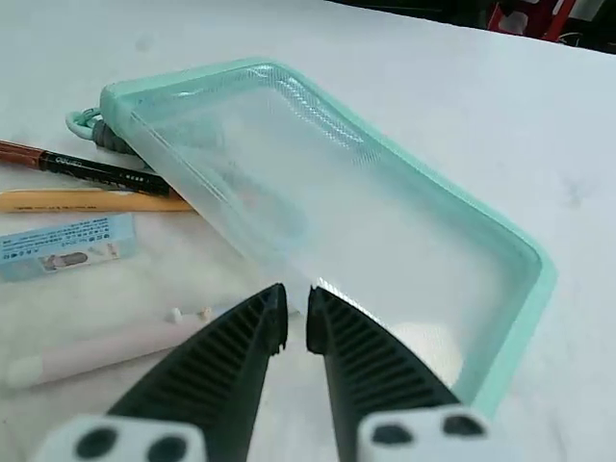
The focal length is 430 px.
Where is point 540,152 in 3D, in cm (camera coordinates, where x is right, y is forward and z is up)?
(15.8, 31.0, 5.6)

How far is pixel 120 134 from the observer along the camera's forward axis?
0.21 m

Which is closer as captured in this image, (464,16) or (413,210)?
(413,210)

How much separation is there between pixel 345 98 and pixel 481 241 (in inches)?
5.67

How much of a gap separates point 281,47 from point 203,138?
133mm

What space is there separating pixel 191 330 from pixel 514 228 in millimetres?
186

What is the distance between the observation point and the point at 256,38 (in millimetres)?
352

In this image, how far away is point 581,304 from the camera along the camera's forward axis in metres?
0.23

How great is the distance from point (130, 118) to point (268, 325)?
139 millimetres

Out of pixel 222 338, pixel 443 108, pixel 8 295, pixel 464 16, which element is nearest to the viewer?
pixel 222 338

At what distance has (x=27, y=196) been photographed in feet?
0.72

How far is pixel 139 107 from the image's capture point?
8.22 inches

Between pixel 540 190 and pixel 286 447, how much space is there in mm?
225

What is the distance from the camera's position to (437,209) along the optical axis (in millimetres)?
264

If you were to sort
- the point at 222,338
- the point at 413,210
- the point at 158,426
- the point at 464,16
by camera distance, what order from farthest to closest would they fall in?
the point at 464,16 > the point at 413,210 > the point at 222,338 > the point at 158,426

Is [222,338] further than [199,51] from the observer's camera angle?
No

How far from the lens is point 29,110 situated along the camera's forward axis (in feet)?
0.89

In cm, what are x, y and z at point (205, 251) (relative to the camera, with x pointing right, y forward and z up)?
(-5.8, 22.5, -1.1)

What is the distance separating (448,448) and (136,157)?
0.22 m

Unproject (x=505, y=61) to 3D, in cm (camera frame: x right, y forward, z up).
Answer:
(16.4, 38.1, 14.9)

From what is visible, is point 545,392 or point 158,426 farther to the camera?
point 545,392

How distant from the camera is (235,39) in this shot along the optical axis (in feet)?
1.14

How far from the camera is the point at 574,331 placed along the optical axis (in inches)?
8.80
